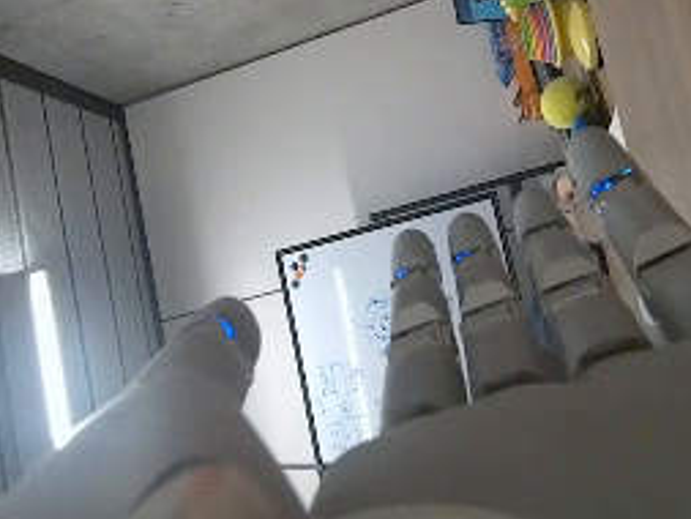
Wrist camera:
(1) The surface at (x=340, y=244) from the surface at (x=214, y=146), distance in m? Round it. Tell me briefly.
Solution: Somewhere around 0.8 metres.
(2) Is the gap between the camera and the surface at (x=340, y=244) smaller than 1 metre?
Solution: no
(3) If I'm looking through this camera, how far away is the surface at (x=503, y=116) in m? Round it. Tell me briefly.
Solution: It's roughly 2.3 metres from the lens.
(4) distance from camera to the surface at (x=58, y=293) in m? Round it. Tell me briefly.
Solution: I'd say 2.1 metres.
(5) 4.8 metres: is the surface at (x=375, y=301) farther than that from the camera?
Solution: no
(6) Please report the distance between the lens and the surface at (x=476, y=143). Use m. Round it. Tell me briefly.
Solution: The surface at (x=476, y=143) sits about 2.3 metres away.
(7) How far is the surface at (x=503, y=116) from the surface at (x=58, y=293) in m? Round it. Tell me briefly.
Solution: Around 1.7 metres, point to point.
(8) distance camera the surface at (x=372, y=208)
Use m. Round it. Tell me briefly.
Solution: About 2.4 metres.
